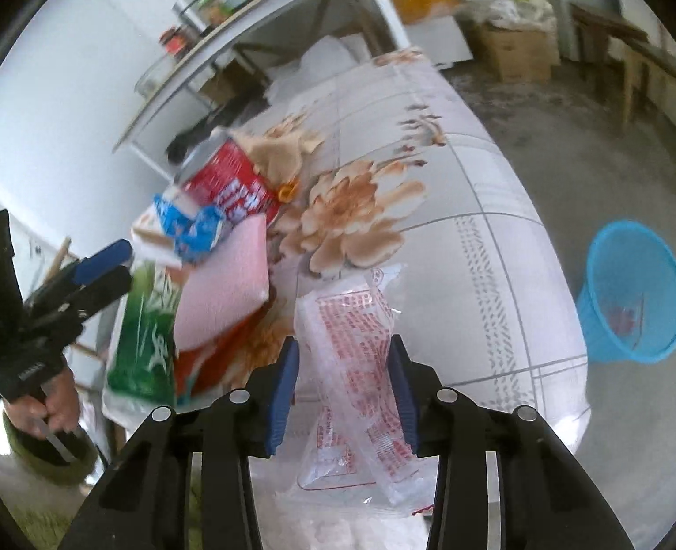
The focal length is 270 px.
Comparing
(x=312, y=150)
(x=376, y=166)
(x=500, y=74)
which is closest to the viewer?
(x=376, y=166)

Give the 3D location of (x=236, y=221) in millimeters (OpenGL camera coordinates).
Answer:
(-72, 38, -181)

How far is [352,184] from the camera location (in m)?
0.19

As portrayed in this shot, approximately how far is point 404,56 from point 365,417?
1.371ft

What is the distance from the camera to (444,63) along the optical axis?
1.02 metres

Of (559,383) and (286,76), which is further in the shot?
(286,76)

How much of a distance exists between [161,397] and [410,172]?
0.23m

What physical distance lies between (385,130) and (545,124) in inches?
36.34

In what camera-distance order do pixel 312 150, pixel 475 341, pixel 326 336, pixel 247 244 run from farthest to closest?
pixel 312 150 → pixel 247 244 → pixel 326 336 → pixel 475 341

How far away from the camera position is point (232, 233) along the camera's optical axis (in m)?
0.18

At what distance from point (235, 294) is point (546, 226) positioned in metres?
0.71

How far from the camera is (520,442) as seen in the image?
0.05 metres

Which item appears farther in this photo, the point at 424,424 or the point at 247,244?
the point at 247,244

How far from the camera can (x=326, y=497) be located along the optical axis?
0.09 metres

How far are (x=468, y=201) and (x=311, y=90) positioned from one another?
368 mm

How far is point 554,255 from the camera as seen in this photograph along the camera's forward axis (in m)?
0.10

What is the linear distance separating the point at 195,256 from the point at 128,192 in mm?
1556

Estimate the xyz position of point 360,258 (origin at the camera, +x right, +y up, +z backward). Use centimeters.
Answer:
(1.3, 1.0, -15.7)

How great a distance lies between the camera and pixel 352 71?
0.33 metres

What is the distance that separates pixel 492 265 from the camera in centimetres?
11.3

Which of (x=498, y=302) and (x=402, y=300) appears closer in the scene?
(x=498, y=302)

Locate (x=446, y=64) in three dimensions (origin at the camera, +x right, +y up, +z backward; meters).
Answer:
(0.559, 1.116, -1.029)

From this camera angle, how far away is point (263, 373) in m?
0.09
